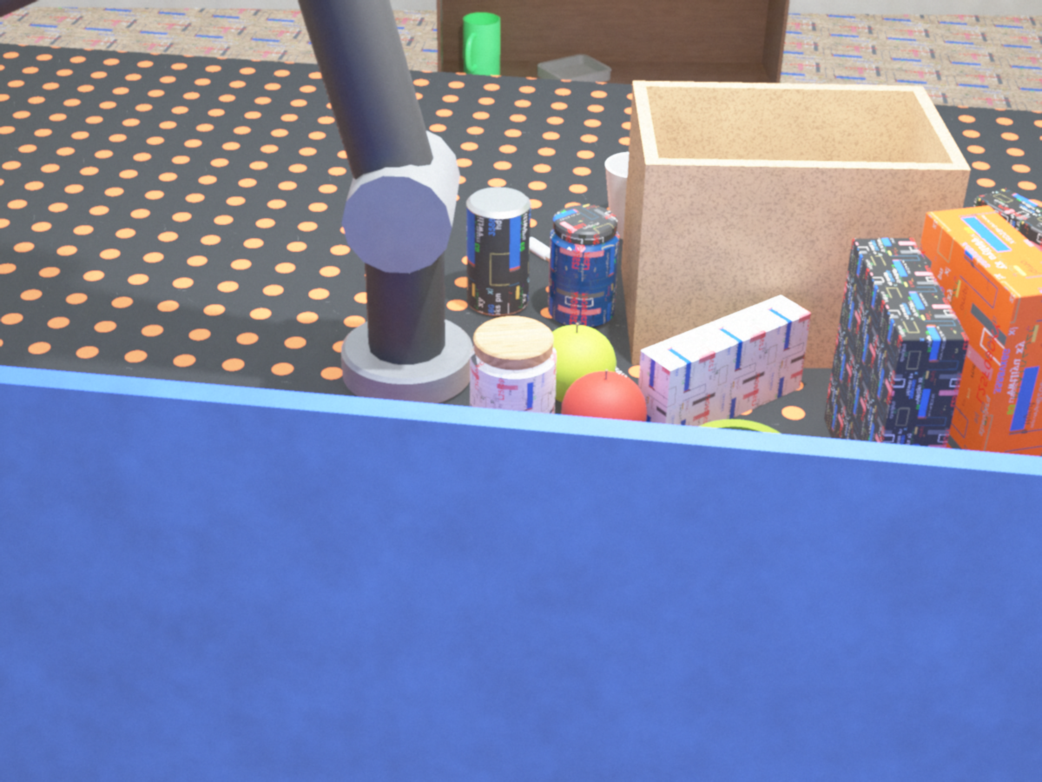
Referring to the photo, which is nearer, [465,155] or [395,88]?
[395,88]

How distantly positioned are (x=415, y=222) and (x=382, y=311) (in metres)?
0.11

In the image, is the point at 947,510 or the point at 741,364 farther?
the point at 741,364

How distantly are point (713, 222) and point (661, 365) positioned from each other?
16.3 centimetres

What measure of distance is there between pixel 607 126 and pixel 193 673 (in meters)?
1.09

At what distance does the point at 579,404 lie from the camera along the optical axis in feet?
4.39

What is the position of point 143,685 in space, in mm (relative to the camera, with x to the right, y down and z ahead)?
(-289, 226, 1148)

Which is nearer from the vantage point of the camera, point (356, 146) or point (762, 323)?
point (356, 146)

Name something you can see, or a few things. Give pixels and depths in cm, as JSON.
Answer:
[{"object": "box", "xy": [894, 350], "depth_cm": 119.7}]

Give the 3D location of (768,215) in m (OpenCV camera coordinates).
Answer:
(0.233, -0.166, 1.409)

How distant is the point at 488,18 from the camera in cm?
292.5

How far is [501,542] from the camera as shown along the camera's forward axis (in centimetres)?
102.5

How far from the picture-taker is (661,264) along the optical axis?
1439 millimetres

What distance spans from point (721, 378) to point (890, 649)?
1.335 ft

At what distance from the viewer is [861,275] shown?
50.86 inches

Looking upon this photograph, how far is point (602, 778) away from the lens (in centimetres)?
114.0

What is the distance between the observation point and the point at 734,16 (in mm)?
2976

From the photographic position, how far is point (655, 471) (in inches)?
38.39
